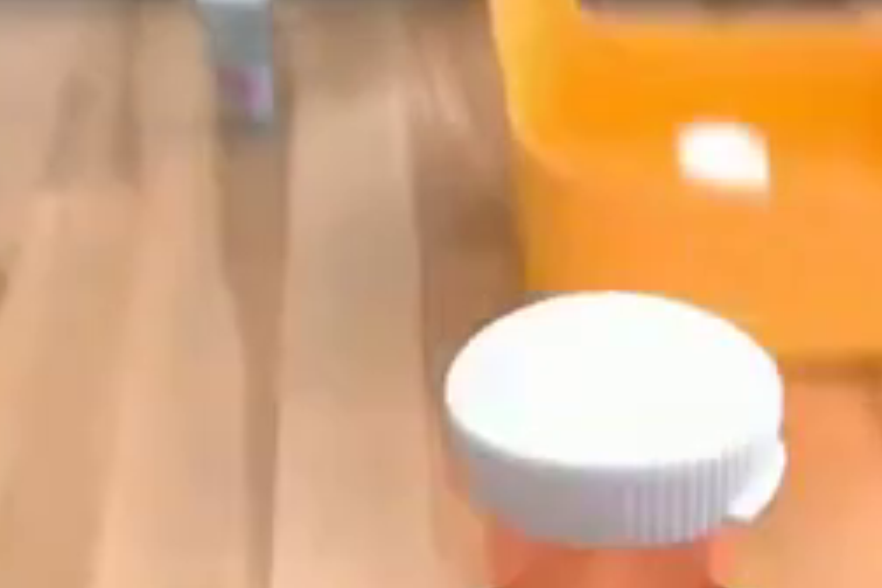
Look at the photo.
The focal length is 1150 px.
viewer distance to the yellow bin: 31.5 centimetres
the white cap @ (x=614, y=390)_width: 2.4 centimetres
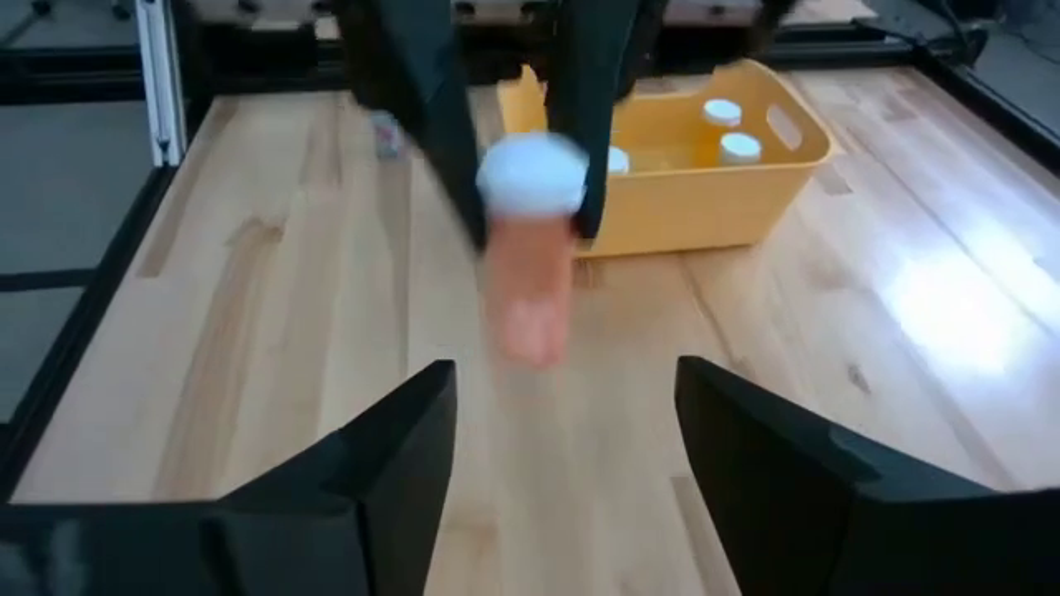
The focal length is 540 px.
viewer distance to the white cap @ (x=535, y=164): 12.2 centimetres
